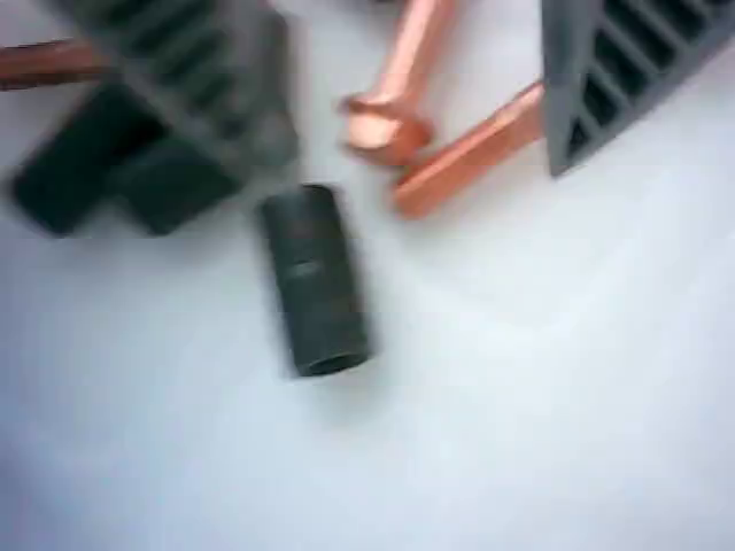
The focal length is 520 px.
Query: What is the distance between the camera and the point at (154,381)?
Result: Roughly 20.3 centimeters.
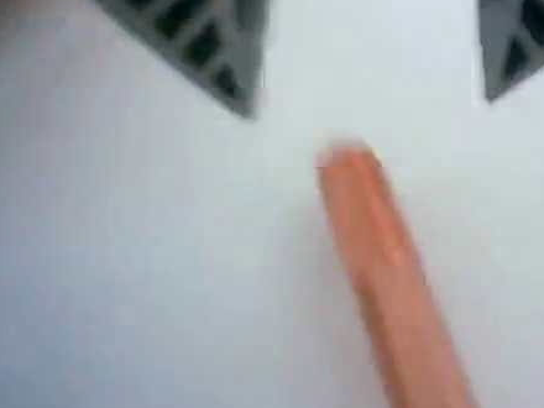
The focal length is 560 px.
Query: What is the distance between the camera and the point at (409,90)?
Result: Roughly 15.7 centimeters.
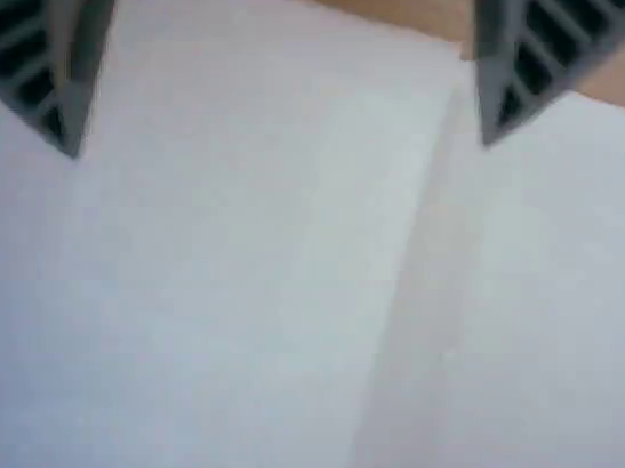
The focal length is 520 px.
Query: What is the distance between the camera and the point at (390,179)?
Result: Roughly 19.4 centimeters.
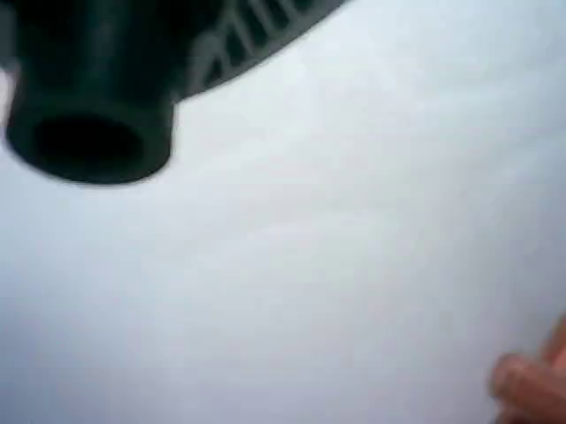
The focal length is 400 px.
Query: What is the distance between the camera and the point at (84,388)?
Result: Roughly 22.3 centimeters.
